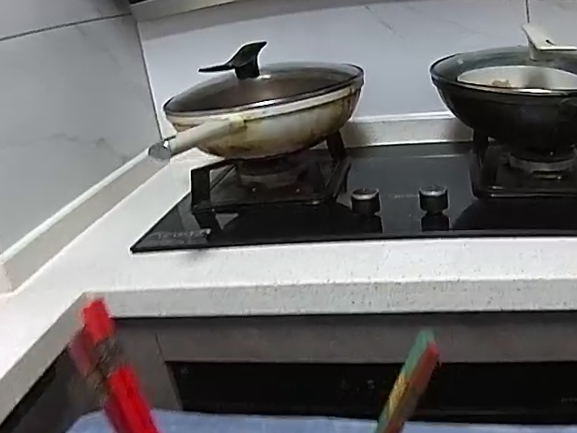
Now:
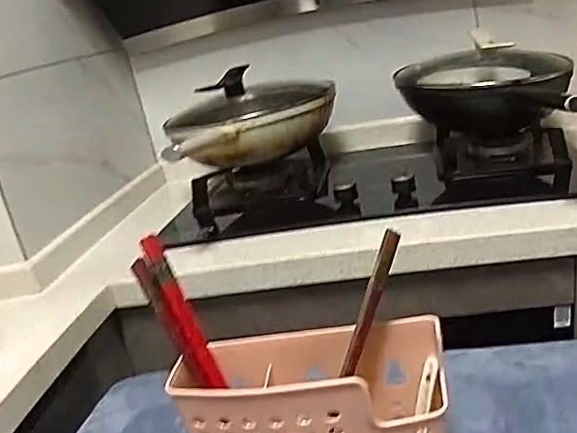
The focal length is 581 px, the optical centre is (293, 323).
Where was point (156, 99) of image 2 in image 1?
[164, 70]
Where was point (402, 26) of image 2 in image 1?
[443, 11]
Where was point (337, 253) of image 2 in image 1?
[349, 282]
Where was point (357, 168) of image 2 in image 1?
[381, 165]
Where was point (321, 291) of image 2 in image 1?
[327, 322]
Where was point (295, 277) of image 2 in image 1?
[299, 304]
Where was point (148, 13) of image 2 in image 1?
out of view
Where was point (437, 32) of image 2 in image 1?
[482, 21]
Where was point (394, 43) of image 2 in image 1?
[433, 29]
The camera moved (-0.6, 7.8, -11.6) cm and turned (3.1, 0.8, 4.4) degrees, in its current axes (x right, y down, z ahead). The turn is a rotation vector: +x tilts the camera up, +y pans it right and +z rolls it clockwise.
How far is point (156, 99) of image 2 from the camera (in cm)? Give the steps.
Same point in image 1: (164, 70)
Lens distortion: too large to triangulate
Depth by eye ≈ 127.8 cm
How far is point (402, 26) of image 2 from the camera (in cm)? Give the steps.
Same point in image 1: (443, 11)
Lens distortion: too large to triangulate
Depth by eye ≈ 110.4 cm
